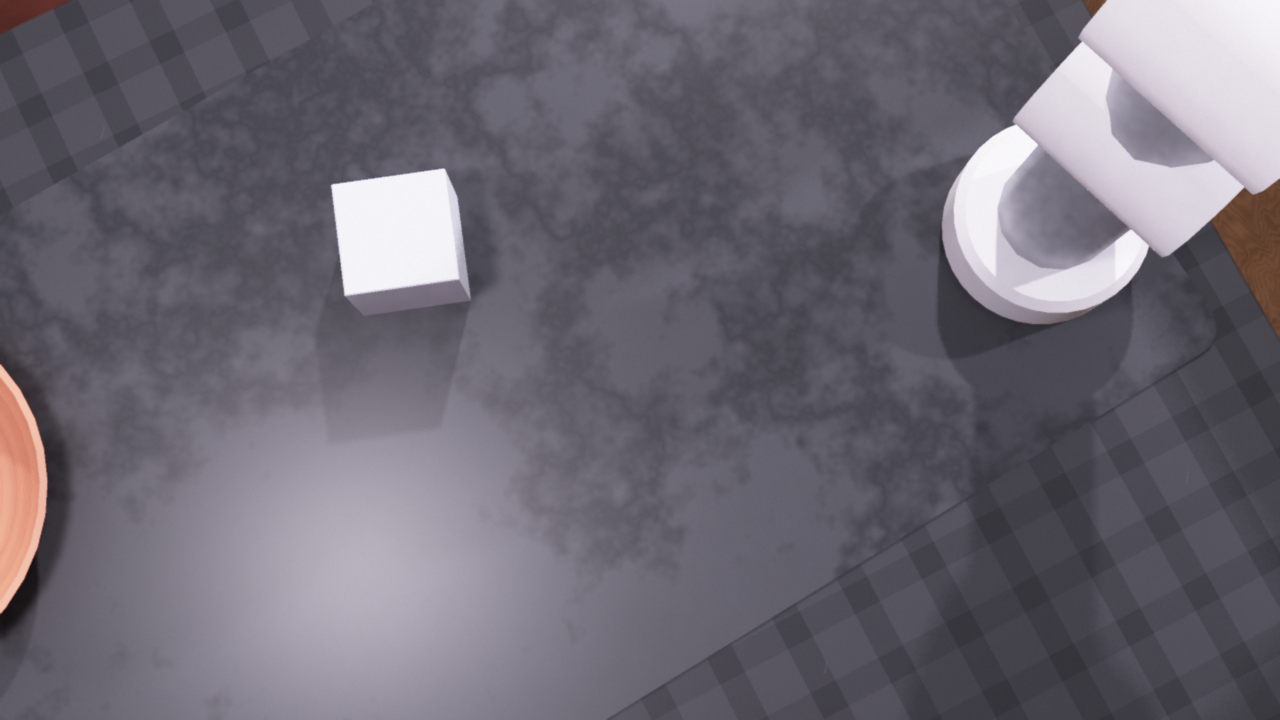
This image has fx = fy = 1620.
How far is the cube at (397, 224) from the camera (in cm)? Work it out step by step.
Physical span ≈ 5.6 cm
Endpoints: (391, 177), (409, 308)
Span in the image = sqrt((409 - 391)^2 + (308 - 177)^2) = 132 px
Depth = focal length * physical span / span in the image = 1620 * 5.6 / 132 = 68.7 cm
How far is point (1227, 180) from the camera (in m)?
0.503
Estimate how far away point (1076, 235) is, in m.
0.603
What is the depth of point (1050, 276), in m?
0.659
